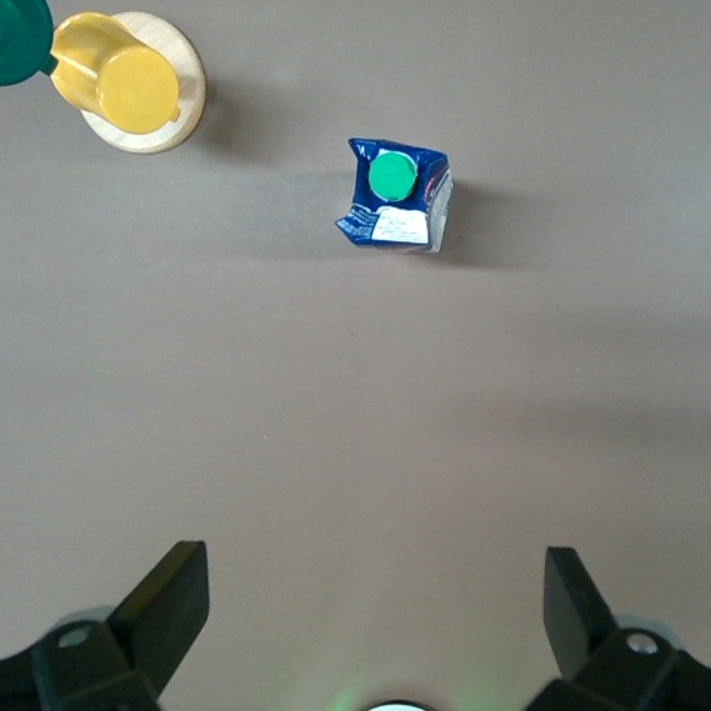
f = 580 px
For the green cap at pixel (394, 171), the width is 3.3 cm.
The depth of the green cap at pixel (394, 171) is 38.4 cm.
